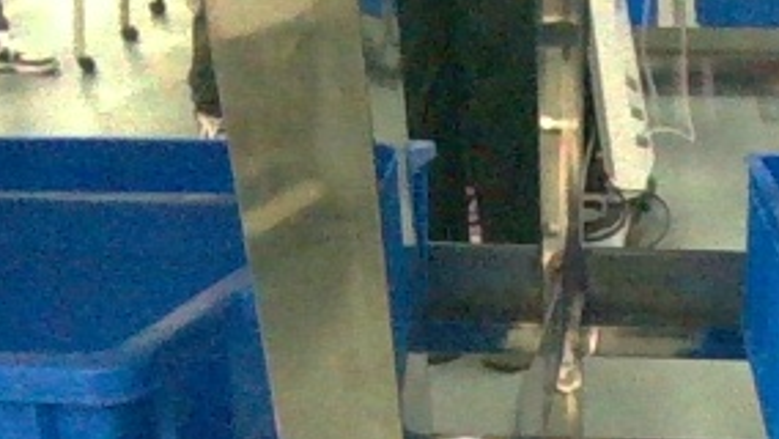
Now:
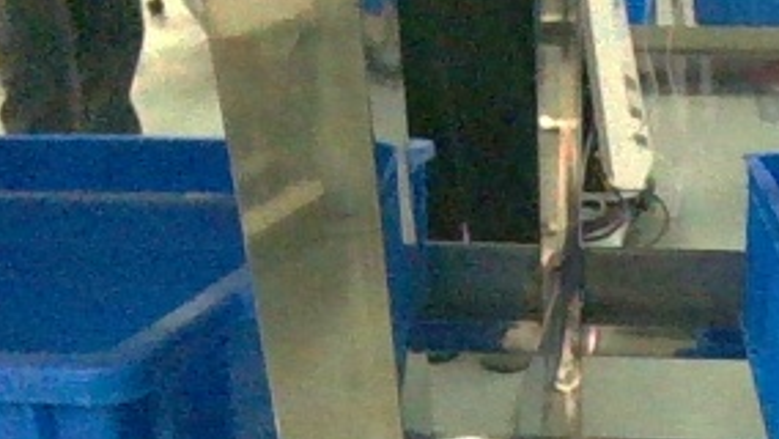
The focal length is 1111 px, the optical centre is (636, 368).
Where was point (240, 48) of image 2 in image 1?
[241, 49]
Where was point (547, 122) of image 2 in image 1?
[548, 122]
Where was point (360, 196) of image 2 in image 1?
[360, 196]
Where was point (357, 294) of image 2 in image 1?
[357, 295]
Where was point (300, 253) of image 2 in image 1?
[301, 253]
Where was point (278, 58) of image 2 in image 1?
[279, 60]
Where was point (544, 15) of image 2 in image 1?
[545, 16]
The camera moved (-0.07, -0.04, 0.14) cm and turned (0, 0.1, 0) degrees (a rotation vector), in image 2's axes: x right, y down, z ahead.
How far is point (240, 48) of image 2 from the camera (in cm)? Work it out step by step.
Match in image 1: (241, 49)
Lens distortion: small
Corrected for the turn = (241, 49) rotated by (0, -0.1, 0) degrees = (239, 49)
Parallax in x = 239 − 240 = -1 px, too small to triangulate
Depth ≈ 25.9 cm
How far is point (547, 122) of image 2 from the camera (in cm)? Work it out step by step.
Match in image 1: (548, 122)
Lens distortion: small
Corrected for the turn = (548, 122) rotated by (0, -0.1, 0) degrees = (546, 122)
Parallax in x = 546 − 547 = -1 px, too small to triangulate
Depth ≈ 102.6 cm
